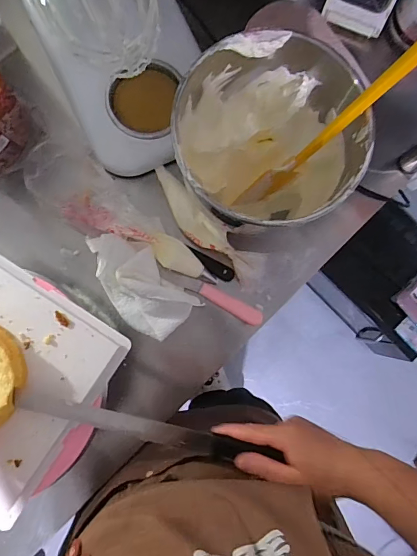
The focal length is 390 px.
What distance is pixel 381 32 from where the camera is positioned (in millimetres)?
661

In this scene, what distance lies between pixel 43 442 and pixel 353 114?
0.53m

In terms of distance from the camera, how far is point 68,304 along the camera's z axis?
48.7 centimetres

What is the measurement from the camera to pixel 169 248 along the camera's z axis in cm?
60.4

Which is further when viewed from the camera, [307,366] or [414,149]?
[307,366]

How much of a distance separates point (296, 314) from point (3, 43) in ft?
3.44

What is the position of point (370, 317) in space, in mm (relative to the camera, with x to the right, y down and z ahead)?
(493, 122, 1194)

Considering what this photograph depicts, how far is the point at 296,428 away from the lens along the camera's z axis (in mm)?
407

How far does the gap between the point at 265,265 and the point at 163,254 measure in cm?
15.7

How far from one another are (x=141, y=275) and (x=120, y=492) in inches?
11.47

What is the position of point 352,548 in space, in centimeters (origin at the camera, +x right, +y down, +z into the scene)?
(10.4, 19.4, 28.1)

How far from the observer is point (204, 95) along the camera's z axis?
1.725 ft

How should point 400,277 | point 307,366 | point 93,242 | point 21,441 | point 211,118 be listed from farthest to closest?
point 307,366 → point 400,277 → point 93,242 → point 211,118 → point 21,441

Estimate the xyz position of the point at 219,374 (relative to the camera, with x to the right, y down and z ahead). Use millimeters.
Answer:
(34, 307, 1247)

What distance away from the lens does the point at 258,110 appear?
56.7 cm

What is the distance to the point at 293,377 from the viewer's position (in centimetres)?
133.1

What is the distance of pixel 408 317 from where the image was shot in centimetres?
108.8

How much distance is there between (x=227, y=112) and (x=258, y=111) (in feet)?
0.15

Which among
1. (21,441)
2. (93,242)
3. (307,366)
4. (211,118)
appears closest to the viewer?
(21,441)

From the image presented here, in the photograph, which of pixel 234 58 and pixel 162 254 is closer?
pixel 234 58

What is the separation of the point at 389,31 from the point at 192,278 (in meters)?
0.54

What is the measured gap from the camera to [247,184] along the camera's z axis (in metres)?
0.59

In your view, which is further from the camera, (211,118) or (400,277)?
(400,277)
